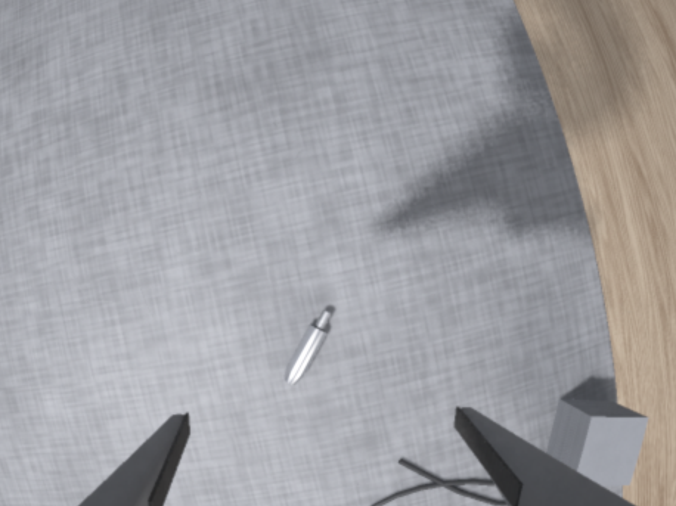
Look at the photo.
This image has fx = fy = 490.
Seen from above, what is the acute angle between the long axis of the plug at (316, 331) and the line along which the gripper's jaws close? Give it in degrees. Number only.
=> 62
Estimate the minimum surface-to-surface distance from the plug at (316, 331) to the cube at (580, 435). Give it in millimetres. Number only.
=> 151
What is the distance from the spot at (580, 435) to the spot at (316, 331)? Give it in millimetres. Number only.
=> 161
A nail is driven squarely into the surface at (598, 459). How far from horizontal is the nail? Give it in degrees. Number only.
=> 90
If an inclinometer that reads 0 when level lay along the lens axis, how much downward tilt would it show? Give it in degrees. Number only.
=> 88
